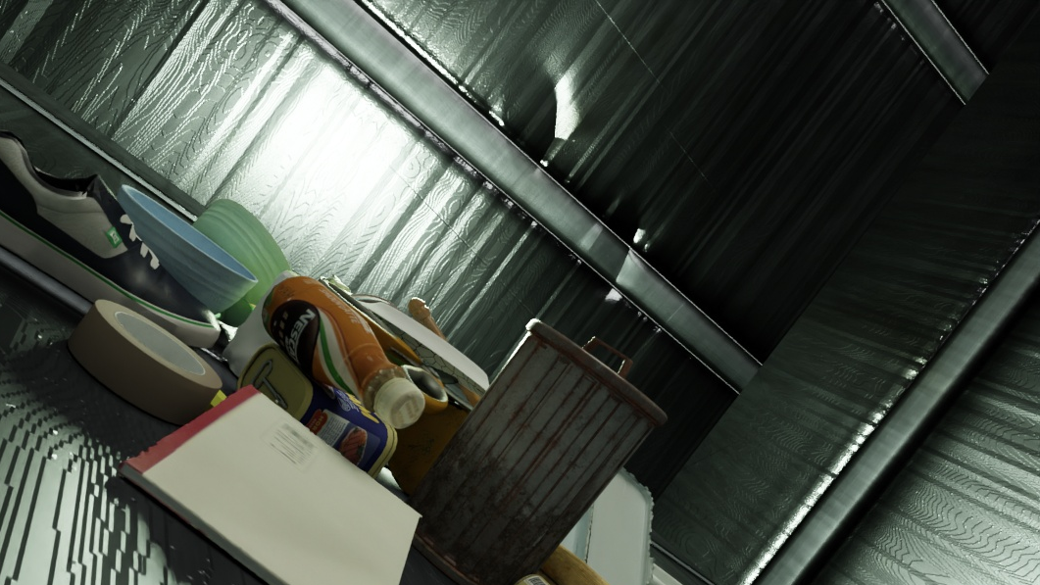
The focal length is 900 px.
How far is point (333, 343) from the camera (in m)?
0.641
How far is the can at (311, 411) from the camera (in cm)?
72.4
